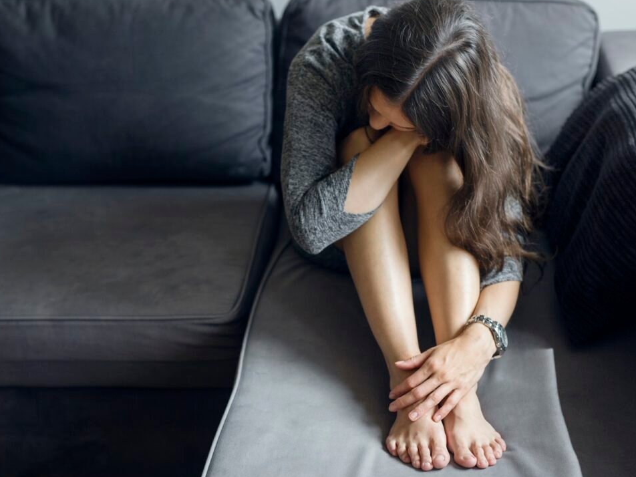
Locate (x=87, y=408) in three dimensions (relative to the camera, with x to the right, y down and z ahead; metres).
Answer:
(-0.40, 0.29, 1.33)

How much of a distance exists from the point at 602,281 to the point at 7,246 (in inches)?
41.6

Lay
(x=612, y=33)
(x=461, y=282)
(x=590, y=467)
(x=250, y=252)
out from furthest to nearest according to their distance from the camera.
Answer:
1. (x=612, y=33)
2. (x=250, y=252)
3. (x=461, y=282)
4. (x=590, y=467)

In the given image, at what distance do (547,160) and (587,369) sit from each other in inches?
18.4

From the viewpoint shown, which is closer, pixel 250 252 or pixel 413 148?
pixel 413 148

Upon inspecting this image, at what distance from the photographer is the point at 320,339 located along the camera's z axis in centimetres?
120

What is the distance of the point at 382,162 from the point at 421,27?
0.71ft

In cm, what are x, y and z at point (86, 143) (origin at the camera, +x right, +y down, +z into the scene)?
(-49, -20, 165)

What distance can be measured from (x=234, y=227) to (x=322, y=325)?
366mm

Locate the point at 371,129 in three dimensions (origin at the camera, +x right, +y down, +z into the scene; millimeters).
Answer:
(89, -179, 1276)

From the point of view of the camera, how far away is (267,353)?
3.84ft

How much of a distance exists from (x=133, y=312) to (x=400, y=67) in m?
0.57

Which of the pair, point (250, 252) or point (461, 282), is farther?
point (250, 252)

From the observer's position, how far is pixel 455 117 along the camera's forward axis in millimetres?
1137

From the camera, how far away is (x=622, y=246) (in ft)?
3.64

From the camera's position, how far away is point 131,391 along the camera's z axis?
4.32 feet

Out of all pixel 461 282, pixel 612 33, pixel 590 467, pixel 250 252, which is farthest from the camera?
pixel 612 33

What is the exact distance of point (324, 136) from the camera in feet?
4.20

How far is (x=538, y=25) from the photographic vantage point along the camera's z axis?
5.14 ft

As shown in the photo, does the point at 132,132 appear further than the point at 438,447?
Yes

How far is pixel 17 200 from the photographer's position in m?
1.66

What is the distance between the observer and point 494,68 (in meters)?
1.20

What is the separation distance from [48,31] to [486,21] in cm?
91
